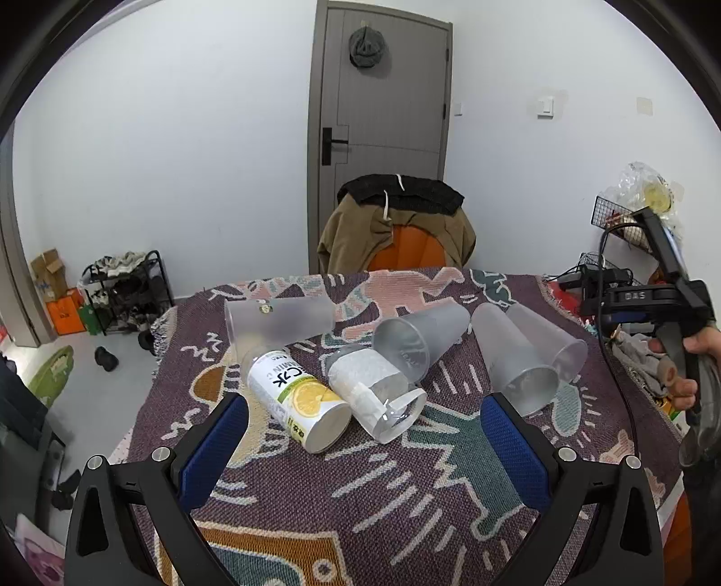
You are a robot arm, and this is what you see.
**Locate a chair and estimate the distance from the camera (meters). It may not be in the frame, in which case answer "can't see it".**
<397, 235>, 1.109 metres

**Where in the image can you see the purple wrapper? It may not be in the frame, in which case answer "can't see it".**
can't see it

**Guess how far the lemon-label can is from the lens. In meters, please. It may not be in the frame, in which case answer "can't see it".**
0.248 metres

